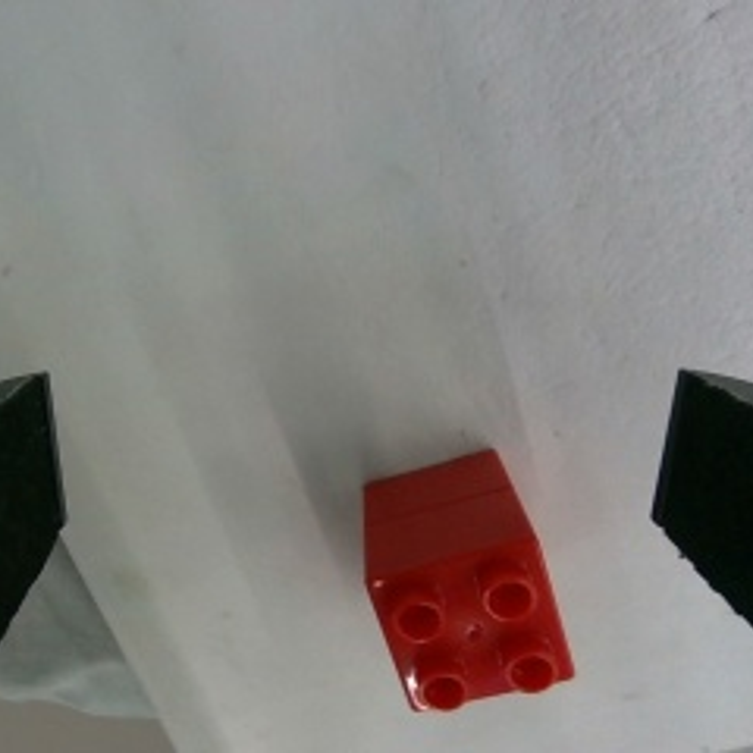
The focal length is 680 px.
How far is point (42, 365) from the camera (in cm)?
15.4
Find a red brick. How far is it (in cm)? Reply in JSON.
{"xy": [469, 582], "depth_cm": 12.1}
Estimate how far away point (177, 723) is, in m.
0.183
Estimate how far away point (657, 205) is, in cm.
13.8
